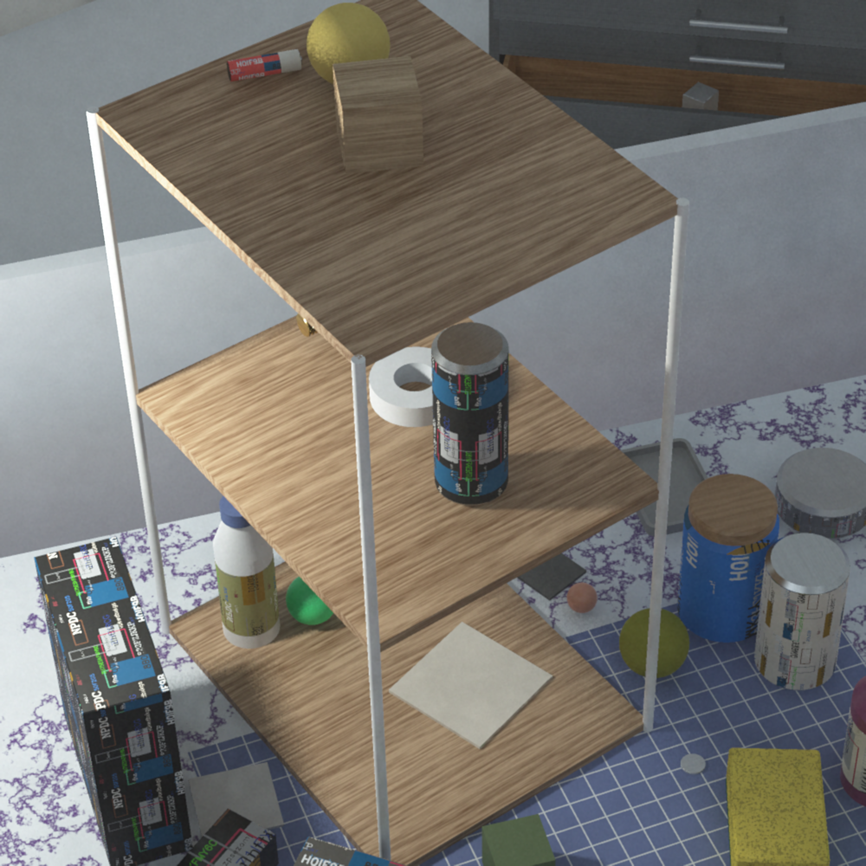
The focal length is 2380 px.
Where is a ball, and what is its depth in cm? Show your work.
Position in the image: (345, 37)
Opposite edges: (308, 56), (381, 20)
Span in the image = √((381 − 308)² + (56 − 20)²) = 81 px
Actual span ≈ 5.5 cm
Distance from the camera = focal length × actual span ÷ span in the image = 2380 × 5.5 ÷ 81 = 161.6 cm
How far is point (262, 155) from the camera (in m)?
1.58
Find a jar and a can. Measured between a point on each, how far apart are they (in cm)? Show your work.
Jar: at (726, 556), depth ≈ 188.4 cm
Can: at (801, 610), depth ≈ 185.3 cm
Gap in the image plane ≈ 6.8 cm
Depth gap = 188.4 − 185.3 = 3.1 cm
Straight-line distance = √(gap in the image plane² + depth gap²) = √(6.8² + 3.1²) = 7.5 cm
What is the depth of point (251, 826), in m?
1.79
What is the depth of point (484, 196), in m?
1.54
